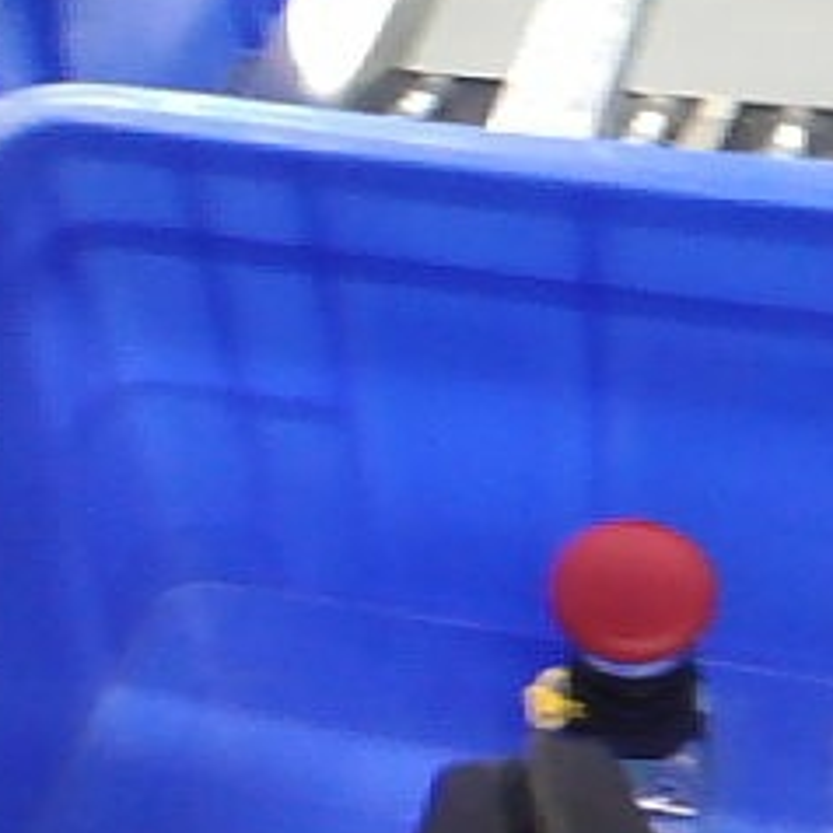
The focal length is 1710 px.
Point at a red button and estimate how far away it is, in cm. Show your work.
Position in the image: (635, 582)
Edges: (551, 593), (715, 593)
Apparent span = 715 − 551 = 164 px
Real span ≈ 3.6 cm
Depth = focal length × real span / apparent span = 1710 × 3.6 / 164 = 37.5 cm
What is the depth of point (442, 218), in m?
0.36
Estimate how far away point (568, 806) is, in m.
0.10
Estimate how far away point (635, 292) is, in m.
0.37
